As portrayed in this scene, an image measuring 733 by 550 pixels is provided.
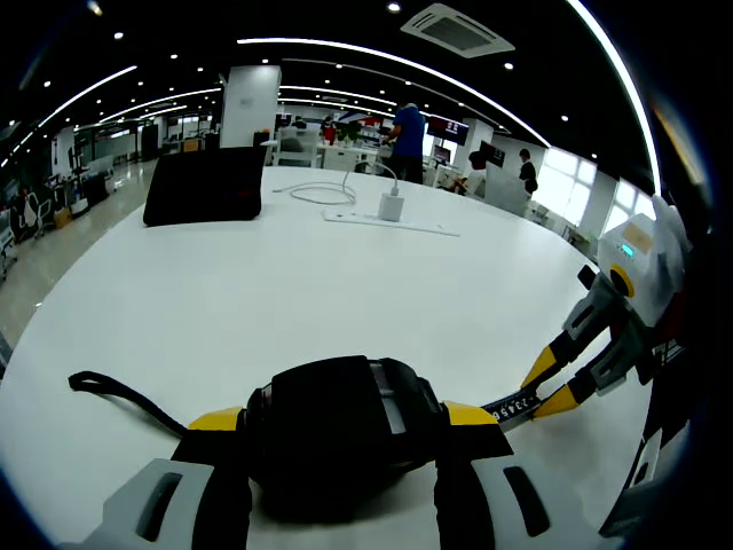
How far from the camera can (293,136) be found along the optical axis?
245.1 cm

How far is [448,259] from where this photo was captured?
1.249ft

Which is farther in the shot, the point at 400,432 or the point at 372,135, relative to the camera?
the point at 372,135

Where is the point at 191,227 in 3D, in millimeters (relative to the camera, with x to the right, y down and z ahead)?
(-263, -104, 327)

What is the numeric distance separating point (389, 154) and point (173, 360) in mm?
3177

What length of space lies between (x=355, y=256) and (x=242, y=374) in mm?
219

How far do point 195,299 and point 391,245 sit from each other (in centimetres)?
28.9

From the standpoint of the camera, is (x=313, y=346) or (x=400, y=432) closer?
(x=400, y=432)

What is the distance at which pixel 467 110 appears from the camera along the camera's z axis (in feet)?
14.47

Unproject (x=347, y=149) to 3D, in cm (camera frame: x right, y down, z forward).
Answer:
(-6.3, -185.0, 280.8)

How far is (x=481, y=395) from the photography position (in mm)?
173

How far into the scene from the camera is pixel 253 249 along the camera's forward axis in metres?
0.30

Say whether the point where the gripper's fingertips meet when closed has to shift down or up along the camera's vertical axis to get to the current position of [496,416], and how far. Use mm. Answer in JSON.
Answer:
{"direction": "down", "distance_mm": 37}

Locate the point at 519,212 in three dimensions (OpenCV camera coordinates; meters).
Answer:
(1.228, -0.576, 1.415)

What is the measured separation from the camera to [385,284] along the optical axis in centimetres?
28.3

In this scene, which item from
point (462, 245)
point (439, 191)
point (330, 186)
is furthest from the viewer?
point (439, 191)

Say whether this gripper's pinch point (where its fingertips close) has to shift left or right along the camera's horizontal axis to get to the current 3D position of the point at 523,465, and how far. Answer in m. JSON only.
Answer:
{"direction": "right", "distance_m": 0.051}

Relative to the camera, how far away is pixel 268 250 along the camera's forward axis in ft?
1.00

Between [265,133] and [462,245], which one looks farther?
[265,133]

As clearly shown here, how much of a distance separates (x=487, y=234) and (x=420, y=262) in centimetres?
37.1

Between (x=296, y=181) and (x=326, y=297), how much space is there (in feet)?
1.75

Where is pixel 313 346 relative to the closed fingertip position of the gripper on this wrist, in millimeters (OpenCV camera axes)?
(-35, -13, 77)

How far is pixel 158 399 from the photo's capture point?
0.12 meters

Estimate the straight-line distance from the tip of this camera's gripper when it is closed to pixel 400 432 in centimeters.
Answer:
5.3

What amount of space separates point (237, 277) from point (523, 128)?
6727 millimetres

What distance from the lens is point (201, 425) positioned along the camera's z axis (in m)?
0.07

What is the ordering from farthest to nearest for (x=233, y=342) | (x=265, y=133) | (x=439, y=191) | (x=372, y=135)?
1. (x=372, y=135)
2. (x=265, y=133)
3. (x=439, y=191)
4. (x=233, y=342)
